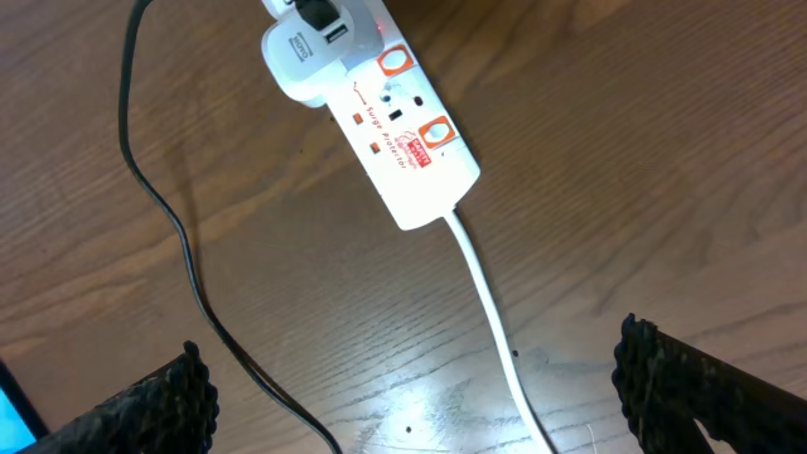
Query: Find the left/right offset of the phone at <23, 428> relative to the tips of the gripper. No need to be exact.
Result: left: 31 centimetres
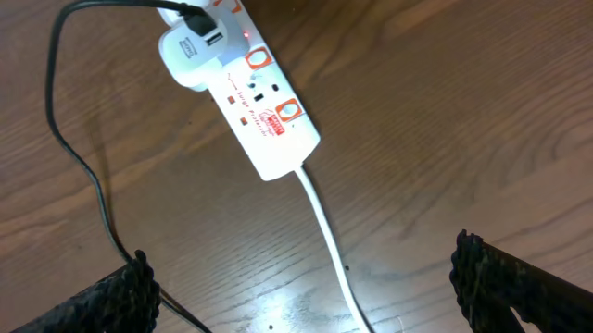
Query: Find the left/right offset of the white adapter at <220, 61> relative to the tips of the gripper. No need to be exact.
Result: left: 6 centimetres
